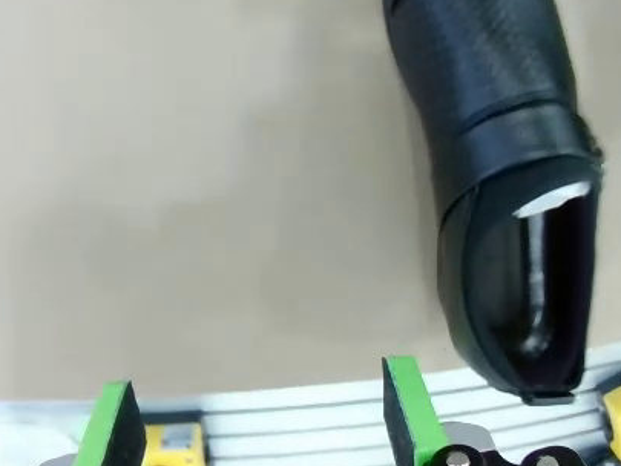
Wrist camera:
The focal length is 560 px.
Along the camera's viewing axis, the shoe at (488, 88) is 0.22 m out.
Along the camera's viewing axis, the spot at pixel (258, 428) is 0.52 m out.
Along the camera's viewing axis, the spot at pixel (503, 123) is 0.21 m out.
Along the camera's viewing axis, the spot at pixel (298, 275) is 0.31 m out.
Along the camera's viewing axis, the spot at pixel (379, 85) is 0.28 m out.
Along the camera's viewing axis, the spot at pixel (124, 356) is 0.33 m out.
